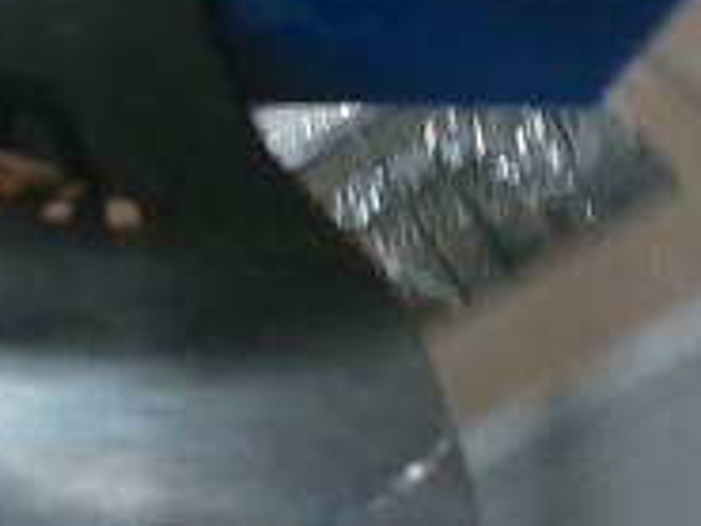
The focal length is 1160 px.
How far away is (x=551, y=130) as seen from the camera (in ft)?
0.968

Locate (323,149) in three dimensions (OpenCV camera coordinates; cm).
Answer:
(-0.7, -2.8, 28.5)

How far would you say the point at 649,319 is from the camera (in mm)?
134

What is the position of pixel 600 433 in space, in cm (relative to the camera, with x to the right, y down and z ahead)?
(2.9, 2.0, 13.3)

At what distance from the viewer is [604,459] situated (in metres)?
0.133

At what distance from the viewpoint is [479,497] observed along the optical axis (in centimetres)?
13.5

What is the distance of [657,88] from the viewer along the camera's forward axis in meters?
0.158

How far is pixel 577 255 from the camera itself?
14.7cm

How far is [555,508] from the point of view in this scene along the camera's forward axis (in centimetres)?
13.5

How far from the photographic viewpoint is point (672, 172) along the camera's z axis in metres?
0.150

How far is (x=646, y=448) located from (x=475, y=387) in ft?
0.069

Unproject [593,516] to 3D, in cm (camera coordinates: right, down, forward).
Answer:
(2.8, 3.0, 13.5)

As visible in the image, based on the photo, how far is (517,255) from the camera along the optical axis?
0.308m
